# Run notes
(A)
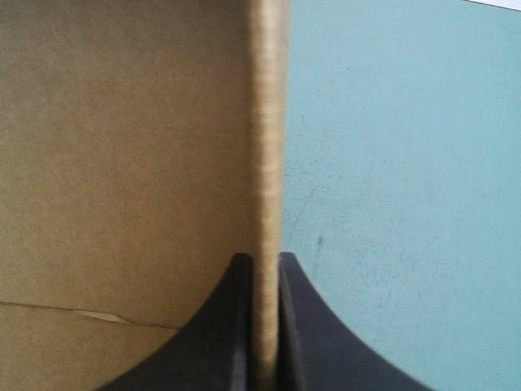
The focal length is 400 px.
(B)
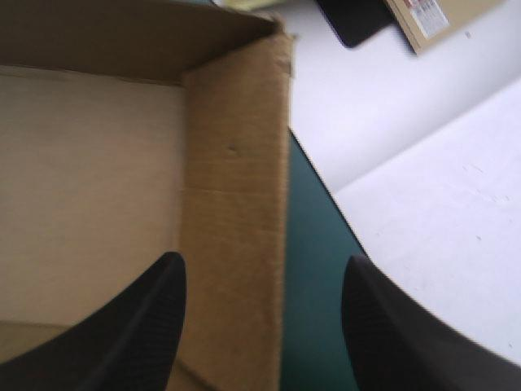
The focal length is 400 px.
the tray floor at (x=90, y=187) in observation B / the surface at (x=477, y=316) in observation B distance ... 13.5 inches
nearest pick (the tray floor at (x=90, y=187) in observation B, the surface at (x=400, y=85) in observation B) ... the tray floor at (x=90, y=187) in observation B
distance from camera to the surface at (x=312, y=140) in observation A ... 18.0 inches
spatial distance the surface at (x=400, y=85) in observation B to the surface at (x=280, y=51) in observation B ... 9.0 inches
